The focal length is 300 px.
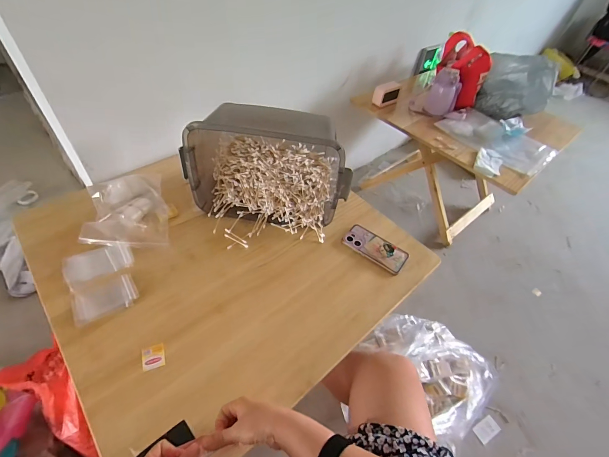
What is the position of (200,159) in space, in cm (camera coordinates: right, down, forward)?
(-28.4, -18.9, 83.2)

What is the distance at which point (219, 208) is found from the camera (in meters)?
0.814

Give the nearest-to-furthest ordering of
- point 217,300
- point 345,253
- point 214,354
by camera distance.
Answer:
point 214,354
point 217,300
point 345,253

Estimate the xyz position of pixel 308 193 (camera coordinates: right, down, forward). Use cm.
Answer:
(1.0, -9.2, 81.0)

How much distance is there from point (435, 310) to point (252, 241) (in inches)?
51.24

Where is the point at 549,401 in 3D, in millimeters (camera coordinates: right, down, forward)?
(1138, 801, 1412)

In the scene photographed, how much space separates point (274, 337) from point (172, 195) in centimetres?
48.7

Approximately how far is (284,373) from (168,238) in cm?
42.8

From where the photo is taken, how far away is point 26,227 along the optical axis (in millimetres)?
706

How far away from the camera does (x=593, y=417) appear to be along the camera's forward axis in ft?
4.541

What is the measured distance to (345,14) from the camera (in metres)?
1.330

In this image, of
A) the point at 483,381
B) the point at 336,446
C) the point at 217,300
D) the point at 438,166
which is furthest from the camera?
the point at 438,166

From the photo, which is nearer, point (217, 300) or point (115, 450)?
point (115, 450)

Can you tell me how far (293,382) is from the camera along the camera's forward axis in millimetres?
558

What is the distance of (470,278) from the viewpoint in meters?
1.540

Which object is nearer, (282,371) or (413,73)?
(282,371)

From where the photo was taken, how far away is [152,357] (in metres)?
0.576

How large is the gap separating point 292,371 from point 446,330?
87.4 centimetres

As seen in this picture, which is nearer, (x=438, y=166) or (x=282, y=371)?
(x=282, y=371)

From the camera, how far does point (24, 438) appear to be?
73.8cm

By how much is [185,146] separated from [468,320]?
155.2 cm

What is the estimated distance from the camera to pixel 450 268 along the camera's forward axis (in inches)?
62.93

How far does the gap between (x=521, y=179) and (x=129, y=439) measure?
1.339m
